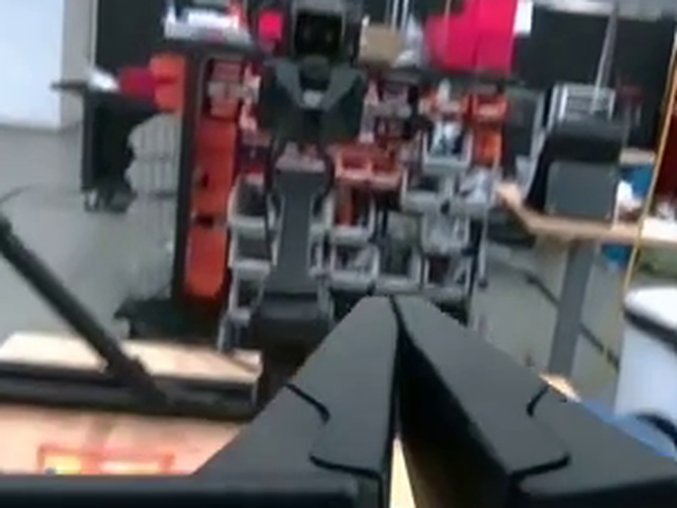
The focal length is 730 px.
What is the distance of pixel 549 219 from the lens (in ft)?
7.802

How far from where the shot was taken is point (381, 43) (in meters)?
2.318

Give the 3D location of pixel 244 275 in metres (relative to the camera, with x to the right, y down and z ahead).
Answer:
(-0.319, 0.068, 2.439)

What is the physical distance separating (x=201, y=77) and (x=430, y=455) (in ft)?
8.801

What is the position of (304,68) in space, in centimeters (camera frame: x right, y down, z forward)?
(-2.9, -15.6, 60.0)

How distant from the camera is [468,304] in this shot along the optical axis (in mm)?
2559

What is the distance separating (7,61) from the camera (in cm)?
499.1

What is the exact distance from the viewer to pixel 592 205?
2.373m

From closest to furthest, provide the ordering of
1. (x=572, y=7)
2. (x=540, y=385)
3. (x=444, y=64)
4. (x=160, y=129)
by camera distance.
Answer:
(x=540, y=385), (x=444, y=64), (x=160, y=129), (x=572, y=7)

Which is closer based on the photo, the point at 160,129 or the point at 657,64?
the point at 160,129

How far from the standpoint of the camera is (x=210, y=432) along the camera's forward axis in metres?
0.779

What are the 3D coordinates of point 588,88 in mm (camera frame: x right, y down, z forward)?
(1685, -1123, 4870)

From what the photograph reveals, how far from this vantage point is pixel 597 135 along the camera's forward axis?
7.636ft

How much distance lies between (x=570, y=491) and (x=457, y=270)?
2462mm

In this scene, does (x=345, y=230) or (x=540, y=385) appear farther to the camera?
(x=345, y=230)

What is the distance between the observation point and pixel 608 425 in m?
0.068

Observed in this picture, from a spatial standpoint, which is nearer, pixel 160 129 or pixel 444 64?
pixel 444 64

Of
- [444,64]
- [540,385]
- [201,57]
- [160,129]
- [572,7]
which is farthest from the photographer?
[572,7]

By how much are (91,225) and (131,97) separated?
0.835 m

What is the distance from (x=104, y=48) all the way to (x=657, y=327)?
10.719ft

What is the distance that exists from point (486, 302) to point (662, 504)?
148.41 inches

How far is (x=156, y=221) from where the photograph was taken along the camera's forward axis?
2.949 meters

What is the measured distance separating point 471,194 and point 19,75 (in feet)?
12.931
